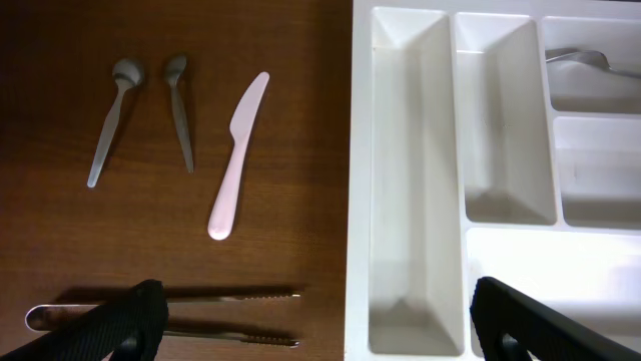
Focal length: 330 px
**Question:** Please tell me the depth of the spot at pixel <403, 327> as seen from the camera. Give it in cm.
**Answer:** About 28.4 cm from the camera.

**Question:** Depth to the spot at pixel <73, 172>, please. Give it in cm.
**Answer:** Around 31.0 cm.

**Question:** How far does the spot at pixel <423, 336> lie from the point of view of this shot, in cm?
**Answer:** Estimated at 26.9 cm.

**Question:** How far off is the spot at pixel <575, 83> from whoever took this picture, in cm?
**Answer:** Looks like 33.6 cm.

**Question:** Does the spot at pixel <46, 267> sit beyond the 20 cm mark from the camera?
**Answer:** yes

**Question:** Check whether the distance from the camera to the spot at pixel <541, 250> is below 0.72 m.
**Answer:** yes

